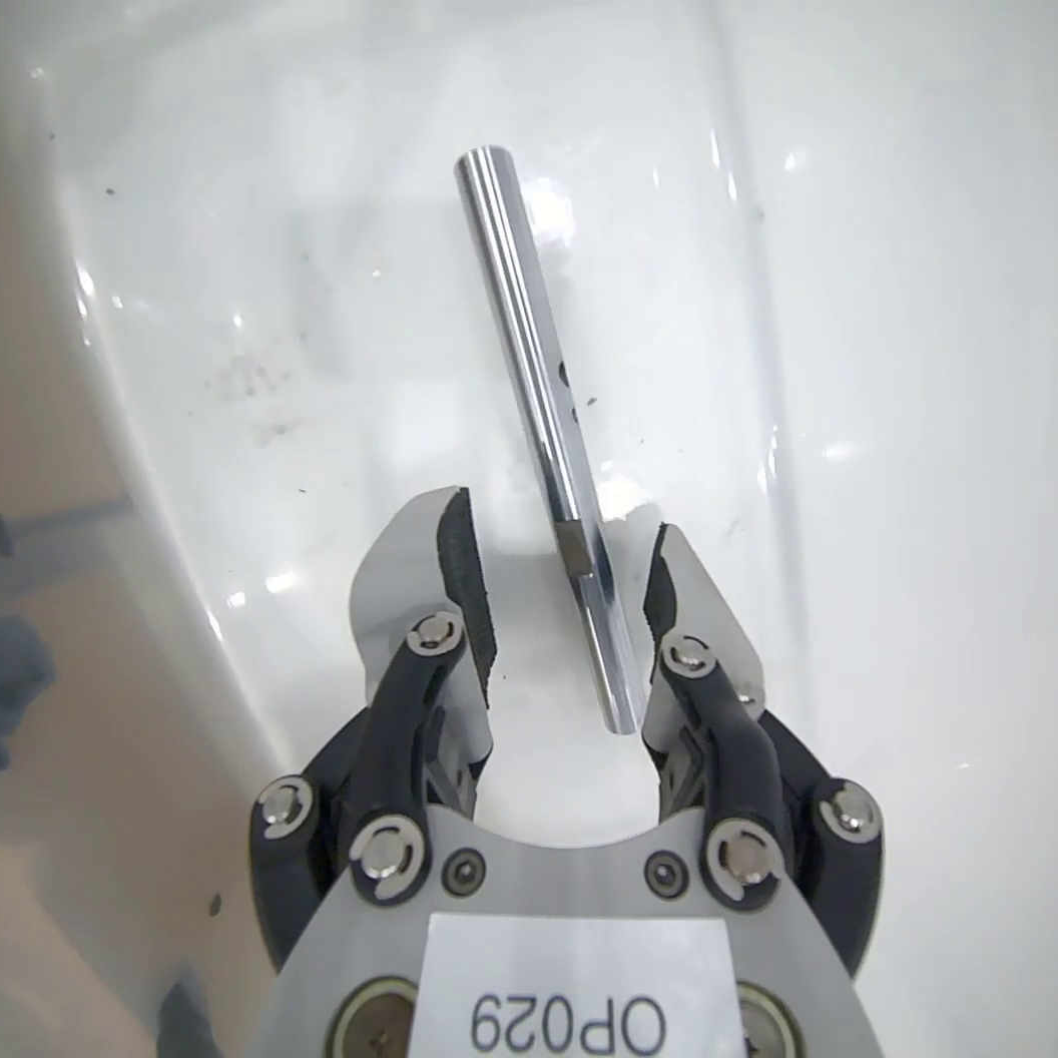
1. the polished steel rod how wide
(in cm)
1.3 centimeters
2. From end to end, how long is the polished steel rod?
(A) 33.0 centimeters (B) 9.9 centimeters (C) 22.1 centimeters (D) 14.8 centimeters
D
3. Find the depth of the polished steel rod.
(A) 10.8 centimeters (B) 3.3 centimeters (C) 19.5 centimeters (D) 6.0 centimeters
A
